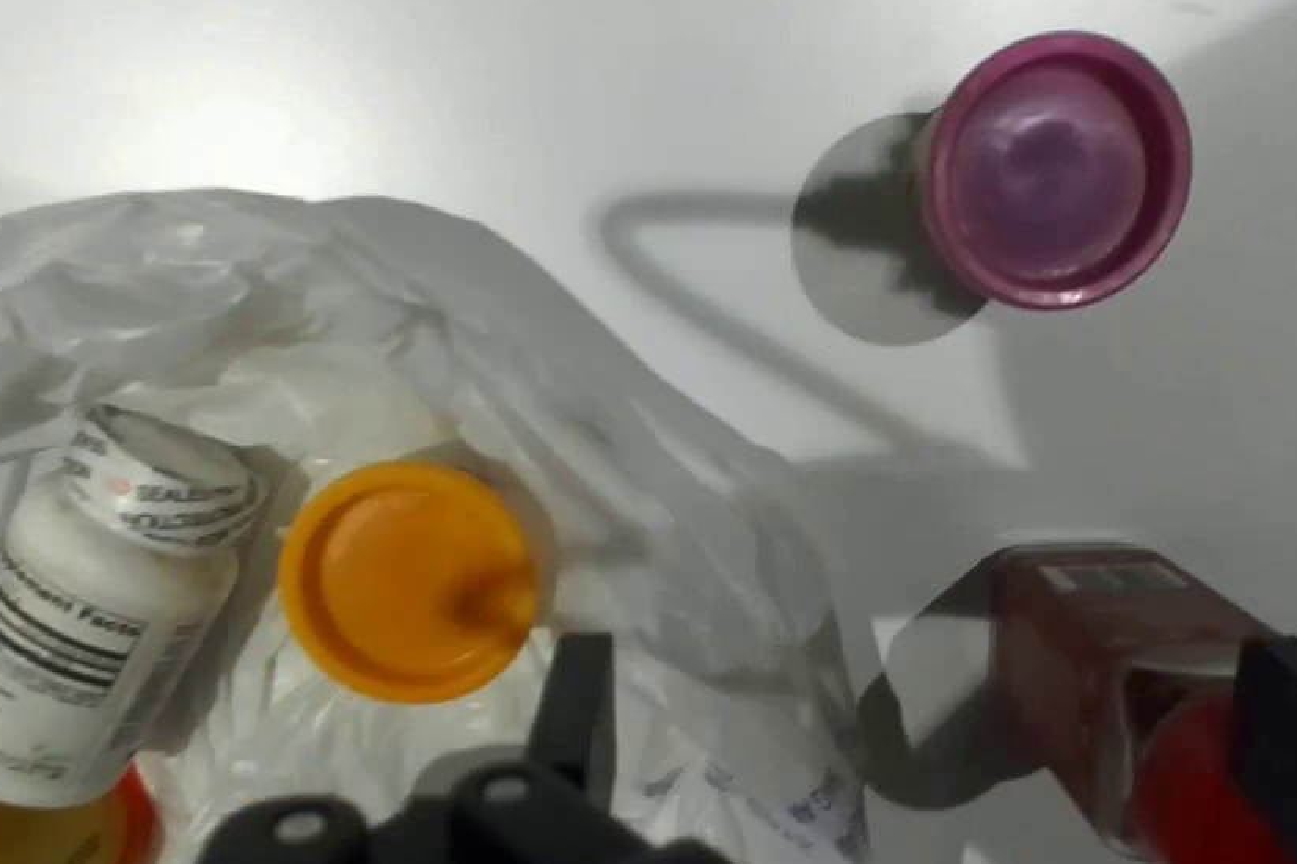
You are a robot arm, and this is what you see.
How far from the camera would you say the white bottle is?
23.7 cm
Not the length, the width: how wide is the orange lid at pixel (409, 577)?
5.0 cm
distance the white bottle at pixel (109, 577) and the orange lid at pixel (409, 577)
6.3 cm
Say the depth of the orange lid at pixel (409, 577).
23.4 cm
